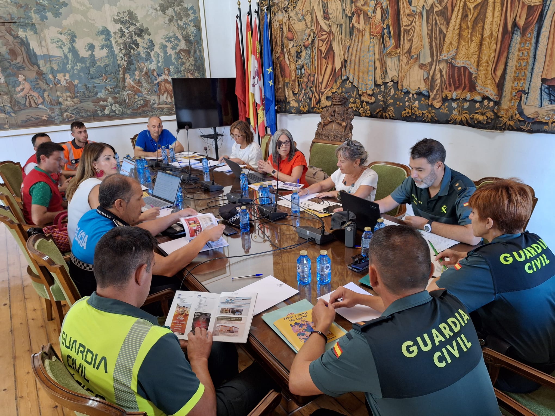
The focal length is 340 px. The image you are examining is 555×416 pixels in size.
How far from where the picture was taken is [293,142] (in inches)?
134

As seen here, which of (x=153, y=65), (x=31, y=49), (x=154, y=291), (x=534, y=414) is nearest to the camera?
(x=534, y=414)

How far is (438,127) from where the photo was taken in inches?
126

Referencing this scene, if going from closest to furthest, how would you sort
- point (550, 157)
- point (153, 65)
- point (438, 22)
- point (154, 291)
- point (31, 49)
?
1. point (154, 291)
2. point (550, 157)
3. point (438, 22)
4. point (31, 49)
5. point (153, 65)

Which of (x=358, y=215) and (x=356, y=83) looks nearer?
(x=358, y=215)

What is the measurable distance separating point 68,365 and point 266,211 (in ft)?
4.76

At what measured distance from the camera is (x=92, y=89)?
5164 mm

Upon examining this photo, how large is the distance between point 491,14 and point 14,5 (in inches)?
220

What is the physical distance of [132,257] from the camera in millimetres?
1108

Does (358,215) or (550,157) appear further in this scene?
(550,157)

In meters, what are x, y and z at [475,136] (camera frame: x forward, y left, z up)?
(2.93, -1.70, 0.62)

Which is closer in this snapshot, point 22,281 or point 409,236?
point 409,236

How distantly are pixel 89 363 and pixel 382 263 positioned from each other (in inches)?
34.9

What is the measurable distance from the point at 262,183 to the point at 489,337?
6.71 ft

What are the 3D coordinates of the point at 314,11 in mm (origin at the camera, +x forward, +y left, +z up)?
(4145, -450, 2389)

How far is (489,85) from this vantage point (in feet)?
8.81

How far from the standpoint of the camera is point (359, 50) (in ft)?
12.1

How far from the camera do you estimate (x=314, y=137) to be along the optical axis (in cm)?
468

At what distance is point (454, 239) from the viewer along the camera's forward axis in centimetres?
184

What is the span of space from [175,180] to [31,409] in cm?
161

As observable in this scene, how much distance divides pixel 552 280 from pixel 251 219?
5.16 ft

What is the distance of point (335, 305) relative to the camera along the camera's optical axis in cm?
126

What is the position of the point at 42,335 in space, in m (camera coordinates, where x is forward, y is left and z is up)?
(2.40, 1.65, -0.89)
